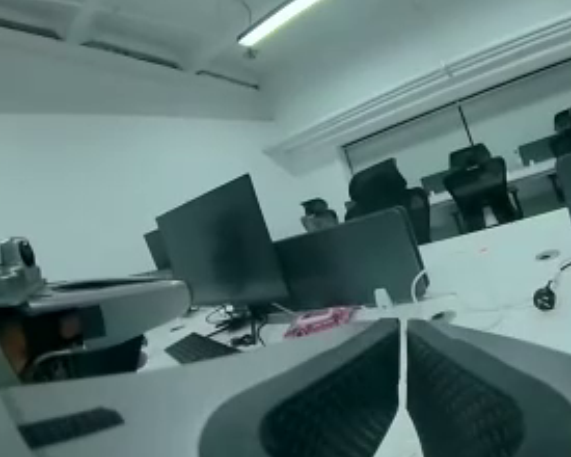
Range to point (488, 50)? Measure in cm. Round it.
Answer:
It's roughly 234 cm from the lens.
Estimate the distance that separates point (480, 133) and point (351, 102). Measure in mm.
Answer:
Straight line: 1723 mm.
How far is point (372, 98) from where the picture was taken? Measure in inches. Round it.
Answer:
Depth: 130 in.
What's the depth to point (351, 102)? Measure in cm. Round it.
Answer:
373 cm, roughly.
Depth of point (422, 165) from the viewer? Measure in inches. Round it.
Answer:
Around 151 in.
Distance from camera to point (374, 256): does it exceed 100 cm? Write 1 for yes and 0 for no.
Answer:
0
